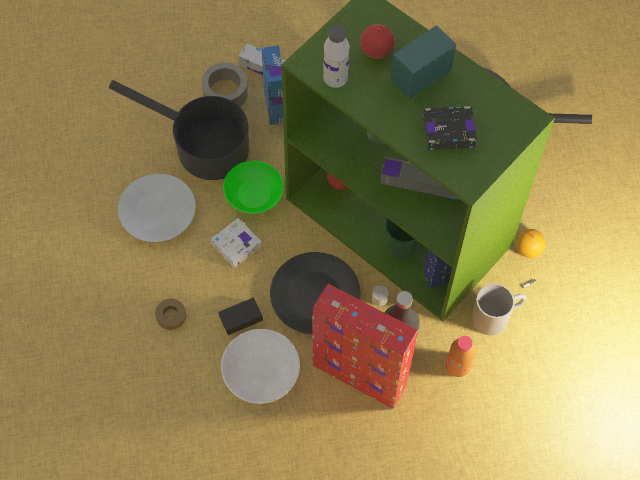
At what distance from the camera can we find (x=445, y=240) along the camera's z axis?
243.0 cm

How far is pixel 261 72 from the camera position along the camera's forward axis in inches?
114.82

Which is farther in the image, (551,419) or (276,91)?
(276,91)

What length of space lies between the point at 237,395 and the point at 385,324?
0.390 m

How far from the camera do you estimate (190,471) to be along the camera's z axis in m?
2.489

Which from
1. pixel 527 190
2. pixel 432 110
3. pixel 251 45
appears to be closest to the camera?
pixel 432 110

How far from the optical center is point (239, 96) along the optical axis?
2.845 meters

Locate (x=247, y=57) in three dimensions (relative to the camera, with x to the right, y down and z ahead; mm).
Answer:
(-172, -433, 2903)

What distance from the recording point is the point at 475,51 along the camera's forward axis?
2.962 meters

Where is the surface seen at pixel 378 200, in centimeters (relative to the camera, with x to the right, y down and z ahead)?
(11.8, -8.0, 246.9)

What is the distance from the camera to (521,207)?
2538 mm

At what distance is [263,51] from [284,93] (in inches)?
15.24

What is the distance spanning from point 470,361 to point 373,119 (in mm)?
583

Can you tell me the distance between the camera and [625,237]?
2738 mm

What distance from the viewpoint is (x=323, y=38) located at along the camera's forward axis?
91.73 inches

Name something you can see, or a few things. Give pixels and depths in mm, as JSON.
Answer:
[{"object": "bottle", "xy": [460, 356], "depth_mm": 2499}]

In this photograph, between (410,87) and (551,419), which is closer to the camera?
(410,87)

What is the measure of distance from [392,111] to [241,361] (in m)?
0.666
